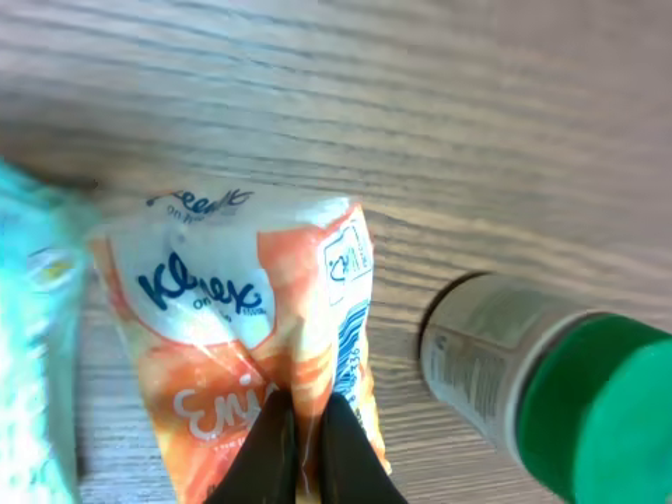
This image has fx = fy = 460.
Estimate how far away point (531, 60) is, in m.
0.200
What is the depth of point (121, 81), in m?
0.145
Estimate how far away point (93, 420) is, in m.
0.162
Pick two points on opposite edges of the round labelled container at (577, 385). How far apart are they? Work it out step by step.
Real span ~ 5.9 cm
Opposite edges: (533, 475), (591, 310)
Span in the image = sqrt((591 - 533)**2 + (475 - 310)**2) = 175 px
